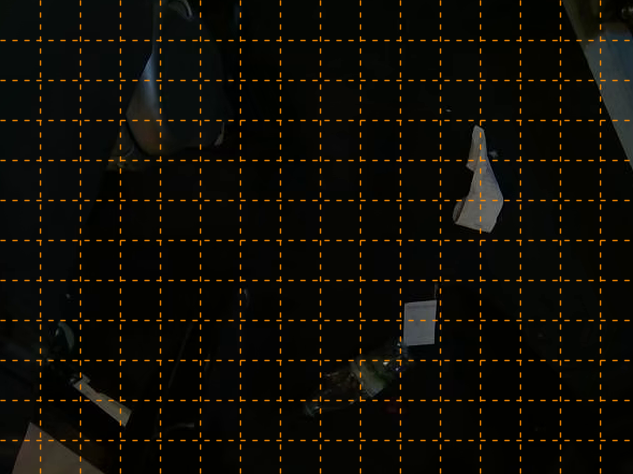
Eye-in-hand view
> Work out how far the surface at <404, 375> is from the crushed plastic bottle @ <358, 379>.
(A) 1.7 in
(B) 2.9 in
(B)
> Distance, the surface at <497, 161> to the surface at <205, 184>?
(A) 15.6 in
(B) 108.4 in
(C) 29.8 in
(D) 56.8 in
(A)
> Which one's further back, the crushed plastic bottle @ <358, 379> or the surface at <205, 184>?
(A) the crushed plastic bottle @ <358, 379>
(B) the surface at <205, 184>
(A)
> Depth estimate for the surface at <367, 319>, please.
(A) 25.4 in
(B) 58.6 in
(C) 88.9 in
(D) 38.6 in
(A)
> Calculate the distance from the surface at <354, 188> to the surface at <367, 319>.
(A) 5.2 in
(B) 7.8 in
(B)
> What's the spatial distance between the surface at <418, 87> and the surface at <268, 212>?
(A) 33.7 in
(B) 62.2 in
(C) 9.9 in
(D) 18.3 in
(C)
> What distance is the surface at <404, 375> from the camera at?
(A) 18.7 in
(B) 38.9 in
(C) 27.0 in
(C)
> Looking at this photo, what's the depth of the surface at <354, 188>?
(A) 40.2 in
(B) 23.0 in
(B)
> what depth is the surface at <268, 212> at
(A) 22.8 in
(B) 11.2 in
(A)
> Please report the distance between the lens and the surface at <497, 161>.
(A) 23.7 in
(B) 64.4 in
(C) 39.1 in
(A)
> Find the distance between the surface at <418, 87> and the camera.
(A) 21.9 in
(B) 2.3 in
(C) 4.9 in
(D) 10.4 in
(A)
